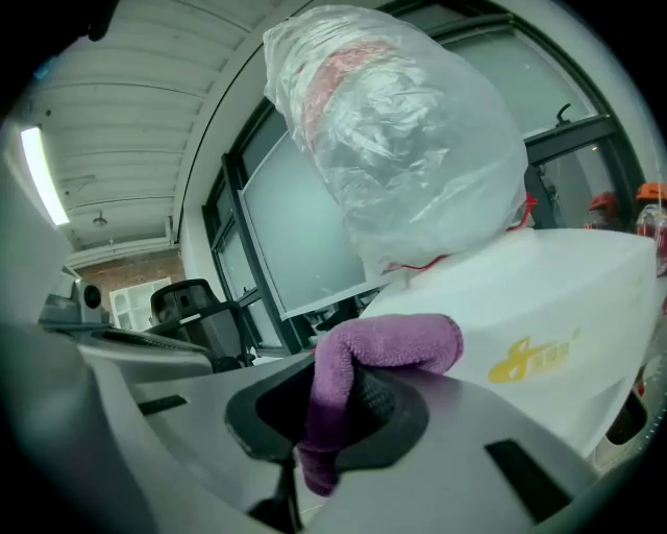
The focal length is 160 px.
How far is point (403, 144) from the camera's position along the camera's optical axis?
0.297 feet

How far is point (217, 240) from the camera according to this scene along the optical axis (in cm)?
161.9

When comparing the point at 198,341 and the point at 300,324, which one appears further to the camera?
the point at 300,324

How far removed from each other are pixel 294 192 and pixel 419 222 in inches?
40.91

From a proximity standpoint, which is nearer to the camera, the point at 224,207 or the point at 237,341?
the point at 237,341

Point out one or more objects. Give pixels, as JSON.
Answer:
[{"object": "cloth", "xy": [380, 356]}]

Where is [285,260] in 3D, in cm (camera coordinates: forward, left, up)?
(113.1, 35.4, 9.4)

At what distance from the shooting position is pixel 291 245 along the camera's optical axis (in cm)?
107.3

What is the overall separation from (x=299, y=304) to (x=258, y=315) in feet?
2.71

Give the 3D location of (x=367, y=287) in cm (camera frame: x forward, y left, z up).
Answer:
(83.0, -18.4, -7.8)

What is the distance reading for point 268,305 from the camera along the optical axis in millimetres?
1212

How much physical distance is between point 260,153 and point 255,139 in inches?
8.97

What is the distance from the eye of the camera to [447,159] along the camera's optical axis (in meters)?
0.08

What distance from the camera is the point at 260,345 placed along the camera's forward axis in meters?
1.81

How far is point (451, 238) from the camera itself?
0.374ft

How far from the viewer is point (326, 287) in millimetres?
985

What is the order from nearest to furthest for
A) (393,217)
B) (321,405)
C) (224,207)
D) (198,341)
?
(321,405), (393,217), (198,341), (224,207)

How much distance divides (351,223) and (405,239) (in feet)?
0.18
